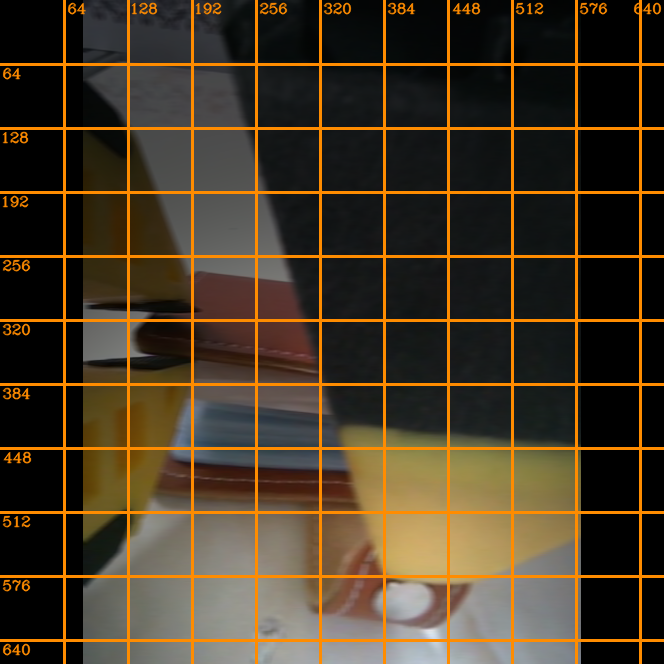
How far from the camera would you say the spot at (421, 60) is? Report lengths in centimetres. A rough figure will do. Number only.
4
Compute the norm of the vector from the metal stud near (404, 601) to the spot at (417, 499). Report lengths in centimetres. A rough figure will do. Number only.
3
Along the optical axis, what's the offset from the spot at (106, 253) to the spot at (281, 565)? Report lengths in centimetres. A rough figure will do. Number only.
3
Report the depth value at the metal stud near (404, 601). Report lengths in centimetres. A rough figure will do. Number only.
6
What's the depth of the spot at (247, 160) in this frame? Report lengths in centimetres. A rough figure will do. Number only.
29
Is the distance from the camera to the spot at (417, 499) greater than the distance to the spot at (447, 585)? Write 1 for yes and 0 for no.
0
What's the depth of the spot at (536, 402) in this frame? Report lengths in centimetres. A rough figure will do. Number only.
4
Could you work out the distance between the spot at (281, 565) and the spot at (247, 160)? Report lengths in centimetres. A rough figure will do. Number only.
27
